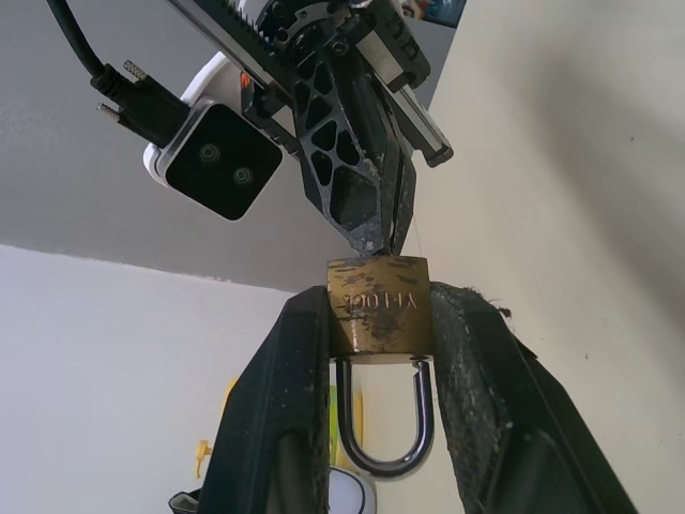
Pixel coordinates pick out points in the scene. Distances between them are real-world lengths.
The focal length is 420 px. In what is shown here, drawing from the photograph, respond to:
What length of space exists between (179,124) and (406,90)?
87mm

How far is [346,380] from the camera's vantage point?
0.321 ft

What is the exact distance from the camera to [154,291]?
85.7cm

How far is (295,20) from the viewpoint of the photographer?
134 mm

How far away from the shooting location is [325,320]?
0.09 metres

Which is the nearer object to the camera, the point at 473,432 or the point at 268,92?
the point at 473,432

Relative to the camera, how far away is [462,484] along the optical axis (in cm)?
7.2

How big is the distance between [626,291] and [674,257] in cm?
2.6

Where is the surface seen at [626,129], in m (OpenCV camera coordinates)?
(0.138, -0.063, 0.203)

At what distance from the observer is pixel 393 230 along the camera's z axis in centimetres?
10.7

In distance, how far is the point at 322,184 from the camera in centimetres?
12.1

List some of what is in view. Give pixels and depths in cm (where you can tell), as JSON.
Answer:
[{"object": "brass padlock", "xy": [380, 306], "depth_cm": 9.2}, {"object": "silver shackle", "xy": [382, 421]}]

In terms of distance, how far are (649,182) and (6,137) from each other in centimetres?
87.4

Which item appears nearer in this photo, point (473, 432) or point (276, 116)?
point (473, 432)

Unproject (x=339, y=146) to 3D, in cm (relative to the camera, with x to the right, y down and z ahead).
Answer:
(-0.1, -3.0, 11.4)

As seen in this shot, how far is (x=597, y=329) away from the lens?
20.1 centimetres

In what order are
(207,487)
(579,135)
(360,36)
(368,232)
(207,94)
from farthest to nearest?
(579,135) → (207,94) → (360,36) → (368,232) → (207,487)

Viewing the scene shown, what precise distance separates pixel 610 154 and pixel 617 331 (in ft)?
0.29
